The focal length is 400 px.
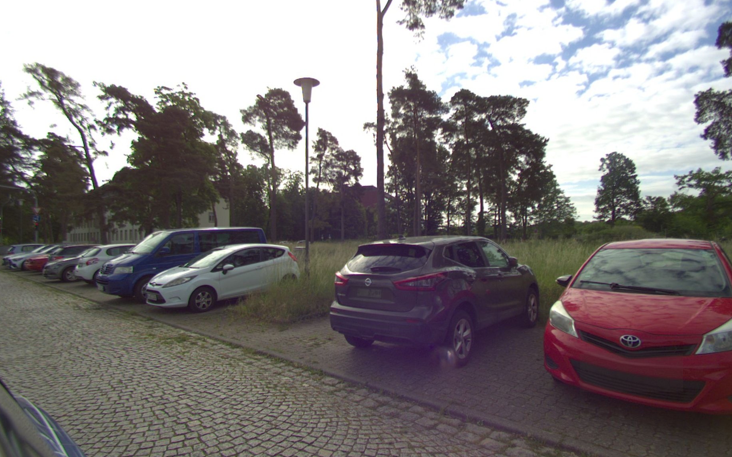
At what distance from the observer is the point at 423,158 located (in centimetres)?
5160

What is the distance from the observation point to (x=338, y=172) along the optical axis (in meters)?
77.2

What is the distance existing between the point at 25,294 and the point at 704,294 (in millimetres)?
16279

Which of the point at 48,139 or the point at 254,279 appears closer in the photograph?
the point at 254,279

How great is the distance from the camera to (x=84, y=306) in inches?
410

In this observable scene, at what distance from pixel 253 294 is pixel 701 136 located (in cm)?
4513

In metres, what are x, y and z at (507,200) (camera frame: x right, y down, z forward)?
(19.88, -3.85, 55.73)

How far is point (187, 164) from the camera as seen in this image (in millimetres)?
35836

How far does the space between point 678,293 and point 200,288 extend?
8.57 metres

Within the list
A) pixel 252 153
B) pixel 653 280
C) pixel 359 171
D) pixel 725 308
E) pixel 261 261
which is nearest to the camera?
pixel 725 308

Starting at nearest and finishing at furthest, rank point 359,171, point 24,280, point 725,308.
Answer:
point 725,308
point 24,280
point 359,171

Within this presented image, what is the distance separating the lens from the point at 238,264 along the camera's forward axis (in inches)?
432

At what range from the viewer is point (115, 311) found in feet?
31.9

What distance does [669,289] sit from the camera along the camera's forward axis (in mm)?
3757

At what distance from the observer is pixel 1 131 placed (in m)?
55.5

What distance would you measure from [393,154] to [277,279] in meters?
41.8

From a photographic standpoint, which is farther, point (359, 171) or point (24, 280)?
point (359, 171)

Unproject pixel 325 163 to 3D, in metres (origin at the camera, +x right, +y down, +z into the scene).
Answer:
(-7.33, -11.68, 73.02)

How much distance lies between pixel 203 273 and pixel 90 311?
314cm

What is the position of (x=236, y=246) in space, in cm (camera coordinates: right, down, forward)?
(-339, 46, 1042)

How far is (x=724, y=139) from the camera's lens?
36.8 meters

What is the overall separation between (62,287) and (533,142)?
44707mm

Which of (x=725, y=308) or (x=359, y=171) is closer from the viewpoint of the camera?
(x=725, y=308)
